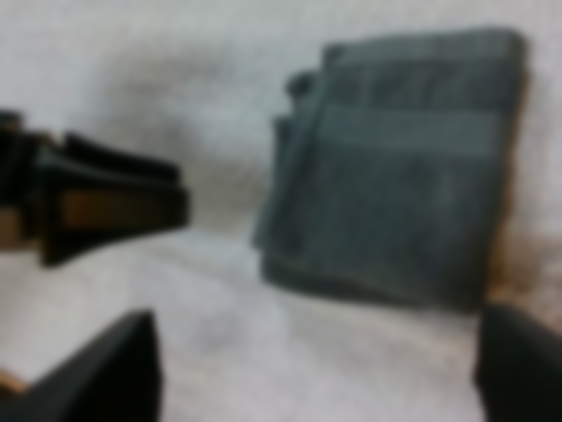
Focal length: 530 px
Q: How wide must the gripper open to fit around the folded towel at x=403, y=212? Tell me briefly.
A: Edge to edge, the folded towel at x=403, y=212 spans 15.8 cm.
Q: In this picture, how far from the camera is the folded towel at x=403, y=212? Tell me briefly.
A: Relative to the camera, the folded towel at x=403, y=212 sits at a depth of 31.2 cm.
